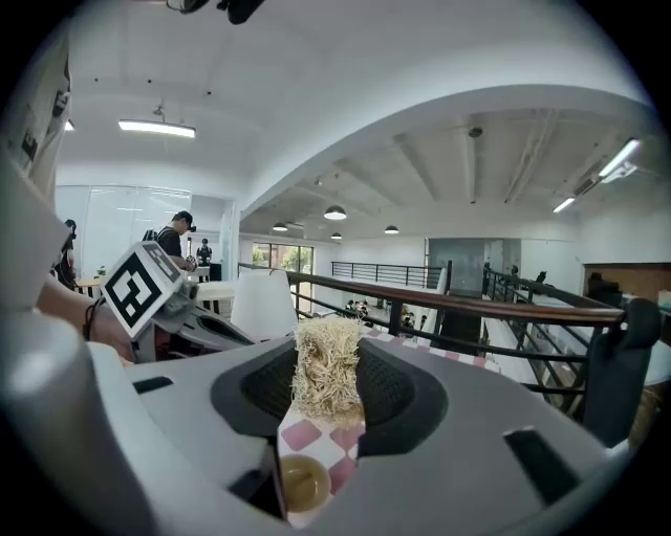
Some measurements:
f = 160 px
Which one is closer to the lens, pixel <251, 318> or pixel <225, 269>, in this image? pixel <251, 318>
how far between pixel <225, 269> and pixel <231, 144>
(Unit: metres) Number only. 2.84
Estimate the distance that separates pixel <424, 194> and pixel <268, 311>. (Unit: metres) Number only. 6.04
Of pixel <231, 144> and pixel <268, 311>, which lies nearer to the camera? pixel <268, 311>
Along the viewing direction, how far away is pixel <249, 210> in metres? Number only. 3.15
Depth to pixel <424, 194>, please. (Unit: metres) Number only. 4.77
